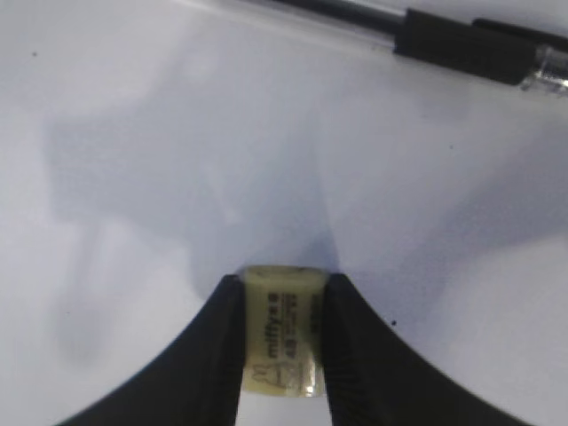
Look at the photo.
**Depth to pixel (62, 185), please. [inches] No need to be exact.**
Approximately 5 inches.

**From the camera, how far is pixel (125, 104), in inches? No need to be exact.**
4 inches from the camera.

**depth of pixel (230, 169)
[inches] No need to be exact.**
5 inches from the camera.

**Taking 3.1 inches as the threshold, is pixel (387, 118) beyond it from the camera? Write 1 for yes and 0 for no.**
1

**Pixel (370, 58): less than 8 inches from camera? Write 1 for yes and 0 for no.**
1

**Any idea how far pixel (230, 169) is from pixel (46, 82), in inches? No need to be exact.**
Estimated: 2 inches.

**Let me check the distance from pixel (125, 104) to pixel (434, 358). [inches] No need to be exact.**
Approximately 4 inches.

**Please tell me the depth of pixel (46, 82) as seen from the camera. [inches] No need to be exact.**
Looks like 5 inches.

